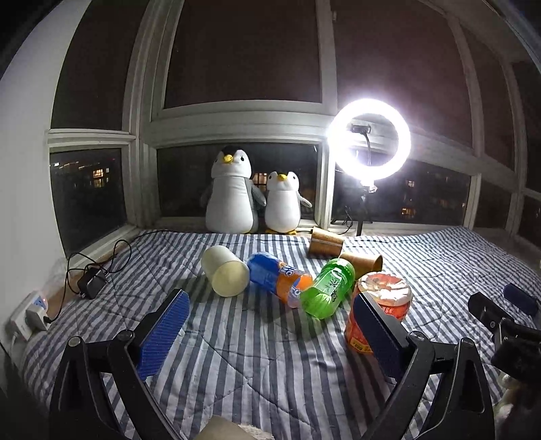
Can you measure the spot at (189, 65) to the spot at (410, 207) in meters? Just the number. 1.114
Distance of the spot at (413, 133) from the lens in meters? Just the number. 0.620
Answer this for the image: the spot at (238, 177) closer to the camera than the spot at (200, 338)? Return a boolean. false
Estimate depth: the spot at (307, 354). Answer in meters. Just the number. 0.247
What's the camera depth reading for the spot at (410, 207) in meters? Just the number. 0.792
